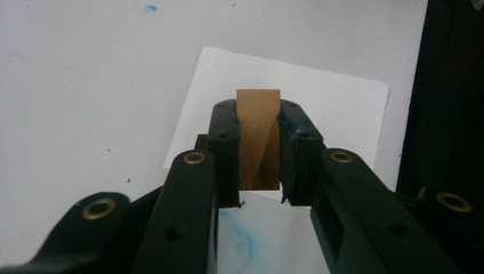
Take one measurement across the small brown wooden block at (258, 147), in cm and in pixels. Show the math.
True size ≈ 4.0 cm
Endpoints: (258, 89), (258, 190)
Size in pixels = 190 - 89 = 101 px
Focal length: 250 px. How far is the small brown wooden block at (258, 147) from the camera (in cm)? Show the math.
Distance = focal length · true size / size in pixels = 250 · 4.0 / 101 = 9.9 cm
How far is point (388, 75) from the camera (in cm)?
18.1
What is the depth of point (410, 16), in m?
0.19
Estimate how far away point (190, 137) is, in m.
0.19
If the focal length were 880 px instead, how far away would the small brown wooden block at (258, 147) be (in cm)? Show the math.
Distance = focal length · true size / size in pixels = 880 · 4.0 / 101 = 34.9 cm
